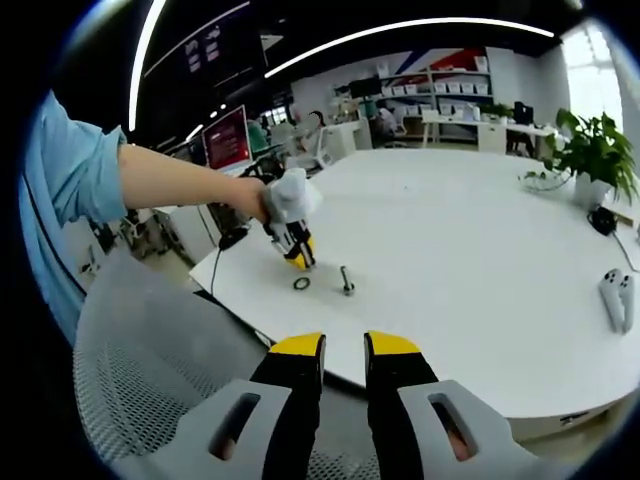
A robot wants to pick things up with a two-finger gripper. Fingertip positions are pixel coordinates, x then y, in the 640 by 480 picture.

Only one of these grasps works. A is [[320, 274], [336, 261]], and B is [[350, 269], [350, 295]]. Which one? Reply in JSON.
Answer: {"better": "B", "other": "misses"}

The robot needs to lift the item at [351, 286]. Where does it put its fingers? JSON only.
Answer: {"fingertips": [[338, 284], [358, 281]]}

